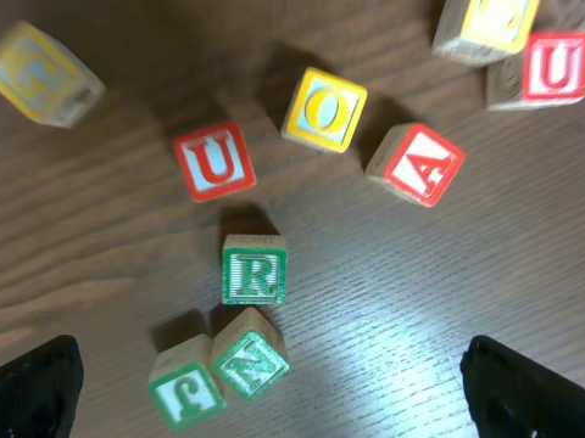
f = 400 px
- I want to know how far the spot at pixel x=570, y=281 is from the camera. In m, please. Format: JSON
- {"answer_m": 0.239}
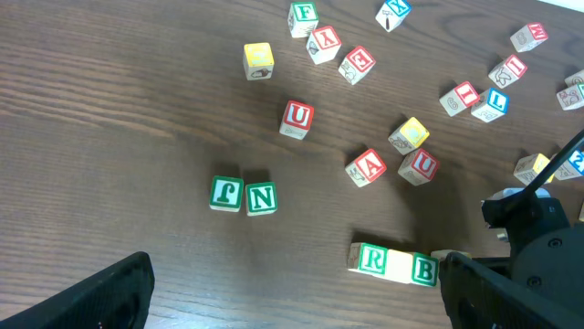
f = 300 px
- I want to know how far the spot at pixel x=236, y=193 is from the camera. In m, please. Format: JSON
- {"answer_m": 0.295}
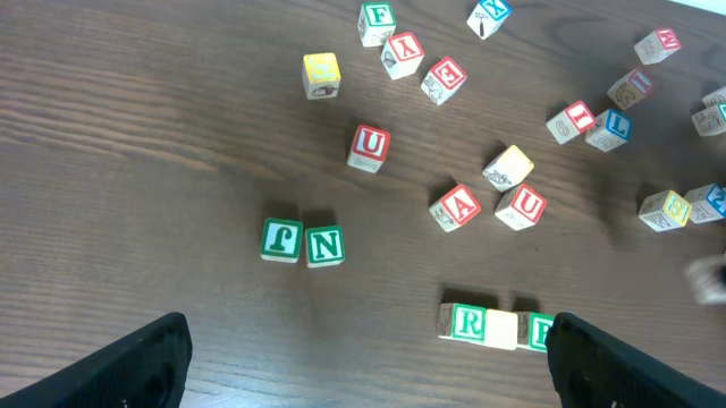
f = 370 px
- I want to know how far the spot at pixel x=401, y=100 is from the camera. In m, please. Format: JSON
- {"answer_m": 0.386}
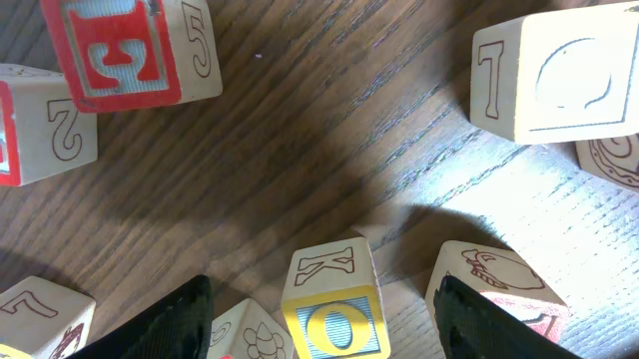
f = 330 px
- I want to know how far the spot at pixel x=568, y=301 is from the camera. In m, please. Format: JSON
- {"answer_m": 0.127}
